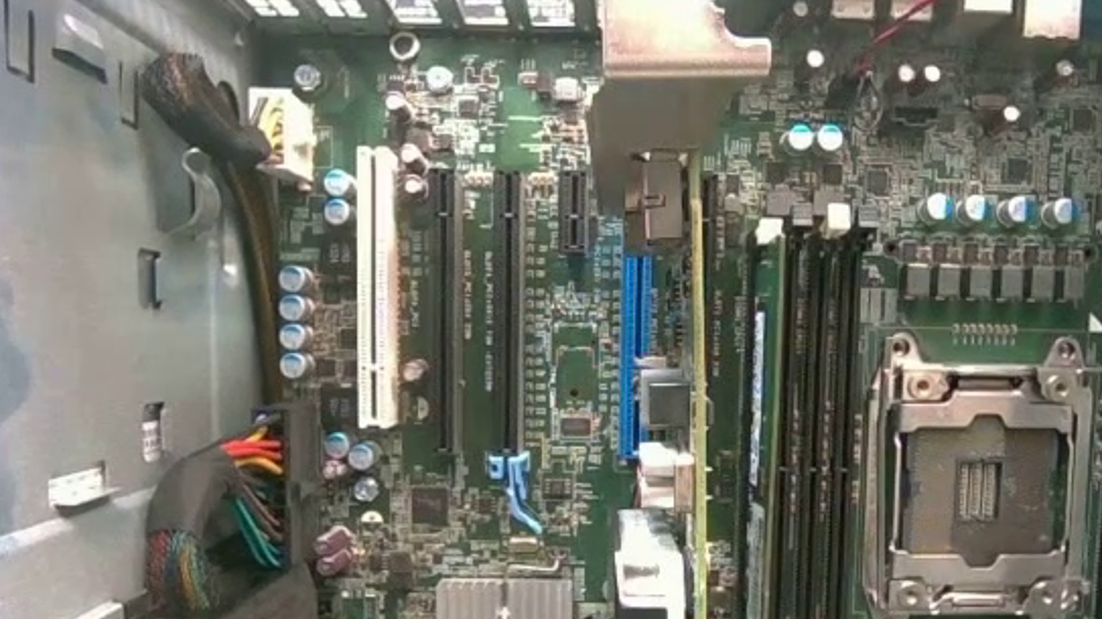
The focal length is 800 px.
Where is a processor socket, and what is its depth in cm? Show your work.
Position in the image: (975, 451)
Edge pixels: (973, 614), (981, 367)
Span in pixels = √((981 - 973)² + (614 - 367)²) = 247 px
True span ≈ 8.3 cm
Depth = focal length × true span / span in pixels = 800 × 8.3 / 247 = 26.9 cm
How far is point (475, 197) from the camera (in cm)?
25.6
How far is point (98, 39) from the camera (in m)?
0.176
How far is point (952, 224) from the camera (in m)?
0.260
